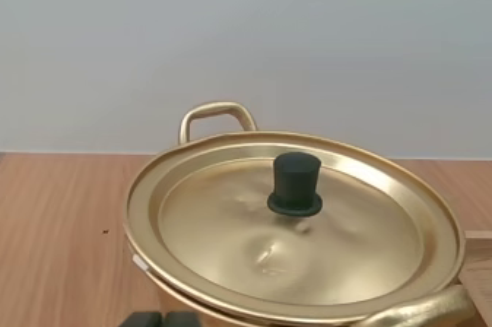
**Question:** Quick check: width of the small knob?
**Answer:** Around 21 mm across.

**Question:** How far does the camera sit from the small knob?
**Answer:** It's about 273 mm away.

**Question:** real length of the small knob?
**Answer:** Probably 32 mm.

